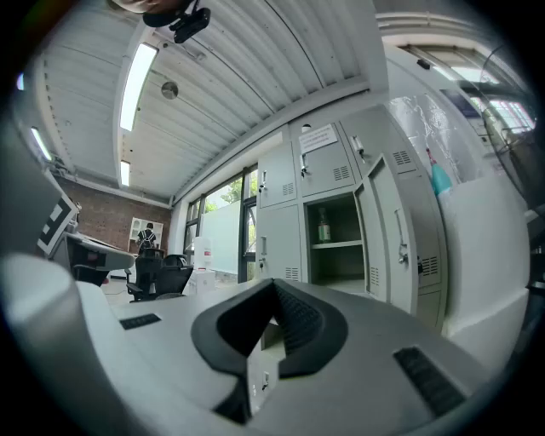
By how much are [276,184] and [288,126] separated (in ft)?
4.00

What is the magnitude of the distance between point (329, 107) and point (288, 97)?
543 millimetres

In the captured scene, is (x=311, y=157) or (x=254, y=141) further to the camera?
(x=254, y=141)

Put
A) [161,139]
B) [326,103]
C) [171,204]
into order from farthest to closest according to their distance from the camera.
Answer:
[171,204] → [161,139] → [326,103]

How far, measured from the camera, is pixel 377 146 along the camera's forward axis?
458mm

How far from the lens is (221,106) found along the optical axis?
1365 mm

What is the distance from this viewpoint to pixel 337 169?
1.853 feet

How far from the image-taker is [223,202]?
2635 mm

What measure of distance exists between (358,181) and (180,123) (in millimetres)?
2392

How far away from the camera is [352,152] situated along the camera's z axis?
53.0 cm

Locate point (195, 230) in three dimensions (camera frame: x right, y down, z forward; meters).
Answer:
(-2.086, 0.428, 3.194)

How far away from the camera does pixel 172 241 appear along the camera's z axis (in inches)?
133.78

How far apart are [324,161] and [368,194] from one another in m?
0.32

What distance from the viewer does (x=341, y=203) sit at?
0.64 m

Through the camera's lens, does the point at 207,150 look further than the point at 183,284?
Yes

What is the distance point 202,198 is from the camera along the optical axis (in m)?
3.21

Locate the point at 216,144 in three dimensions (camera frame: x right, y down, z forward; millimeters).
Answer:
(-995, -1273, 2047)
